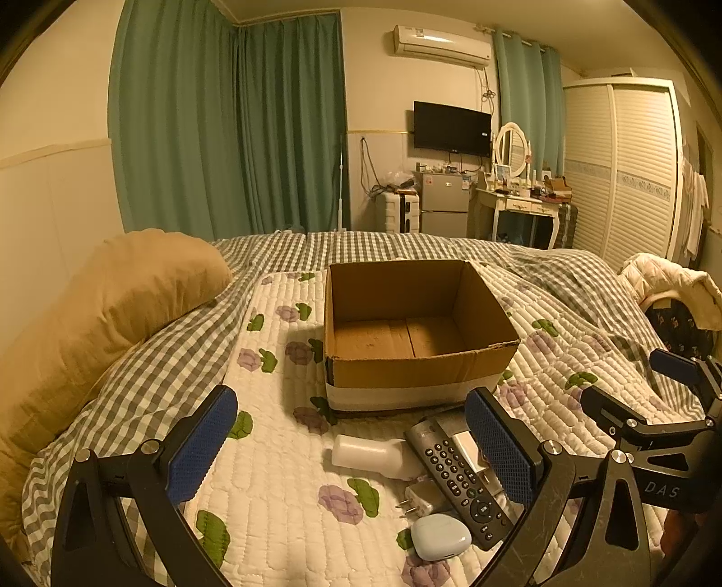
* **pixel of the black TV remote:** (458, 479)
* **pale blue earbud case position in the image:** (440, 536)
* **the floral quilt @ (280, 497) vs point (155, 186) nearer:** The floral quilt @ (280, 497)
